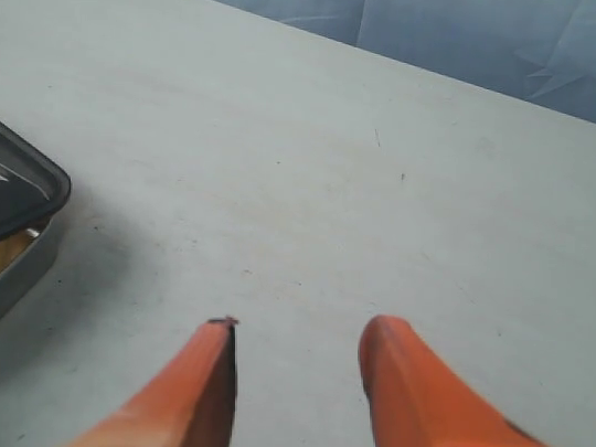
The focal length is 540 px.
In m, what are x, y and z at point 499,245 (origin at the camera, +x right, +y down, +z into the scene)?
(0.201, 0.022, 0.542)

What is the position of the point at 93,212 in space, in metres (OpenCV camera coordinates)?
(-0.191, -0.010, 0.514)

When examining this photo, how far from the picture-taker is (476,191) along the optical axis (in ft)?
1.893

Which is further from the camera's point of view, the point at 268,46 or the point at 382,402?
the point at 268,46

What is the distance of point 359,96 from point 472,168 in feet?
0.512

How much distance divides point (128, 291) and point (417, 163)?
324mm

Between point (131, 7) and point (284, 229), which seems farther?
point (131, 7)

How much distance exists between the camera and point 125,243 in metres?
0.500

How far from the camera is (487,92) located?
666mm

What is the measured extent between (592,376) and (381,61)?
421 mm

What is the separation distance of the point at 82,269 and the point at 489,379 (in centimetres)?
36.3

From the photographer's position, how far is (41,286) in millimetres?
471

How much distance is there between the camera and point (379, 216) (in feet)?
1.791

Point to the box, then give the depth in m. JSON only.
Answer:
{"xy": [0, 279], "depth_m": 0.412}

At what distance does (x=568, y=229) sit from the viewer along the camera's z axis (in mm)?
561

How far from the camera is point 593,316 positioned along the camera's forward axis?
20.00 inches

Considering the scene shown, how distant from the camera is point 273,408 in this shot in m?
0.434

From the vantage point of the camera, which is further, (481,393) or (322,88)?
(322,88)
